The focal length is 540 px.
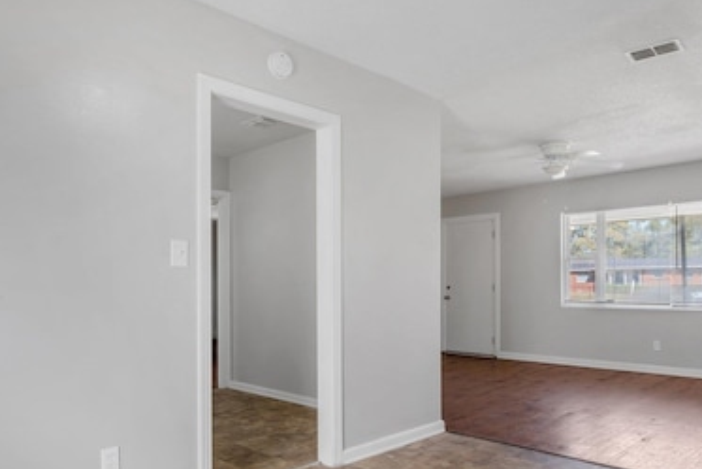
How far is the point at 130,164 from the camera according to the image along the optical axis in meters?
2.52

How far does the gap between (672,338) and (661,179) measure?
6.16ft

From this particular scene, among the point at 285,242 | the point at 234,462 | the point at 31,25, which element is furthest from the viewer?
the point at 285,242

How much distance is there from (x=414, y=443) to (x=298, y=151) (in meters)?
2.79

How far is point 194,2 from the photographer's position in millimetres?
2799

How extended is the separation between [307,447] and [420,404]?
84cm

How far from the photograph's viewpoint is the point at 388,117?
12.0 feet

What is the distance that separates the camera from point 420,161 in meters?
3.87

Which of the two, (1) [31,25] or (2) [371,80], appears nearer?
(1) [31,25]

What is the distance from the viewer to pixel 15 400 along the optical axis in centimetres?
214

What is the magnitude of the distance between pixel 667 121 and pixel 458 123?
177 centimetres

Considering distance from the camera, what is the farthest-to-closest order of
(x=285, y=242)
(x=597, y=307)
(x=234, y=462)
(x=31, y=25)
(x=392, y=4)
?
1. (x=597, y=307)
2. (x=285, y=242)
3. (x=234, y=462)
4. (x=392, y=4)
5. (x=31, y=25)

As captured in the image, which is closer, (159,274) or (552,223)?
(159,274)

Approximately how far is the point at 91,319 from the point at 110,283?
169 millimetres

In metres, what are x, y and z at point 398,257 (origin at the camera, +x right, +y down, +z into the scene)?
(0.33, 0.16, 3.64)

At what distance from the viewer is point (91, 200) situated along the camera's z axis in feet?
7.88

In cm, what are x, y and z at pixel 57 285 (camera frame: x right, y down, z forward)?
(-118, 22, 229)

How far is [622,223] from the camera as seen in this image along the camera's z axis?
21.4 ft

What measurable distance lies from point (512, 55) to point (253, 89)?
1549 mm

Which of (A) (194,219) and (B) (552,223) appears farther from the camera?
(B) (552,223)

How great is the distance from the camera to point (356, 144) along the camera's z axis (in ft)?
11.3

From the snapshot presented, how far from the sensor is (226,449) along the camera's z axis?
3.56 metres

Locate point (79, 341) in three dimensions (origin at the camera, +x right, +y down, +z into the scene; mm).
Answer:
(-1119, 457, 2315)
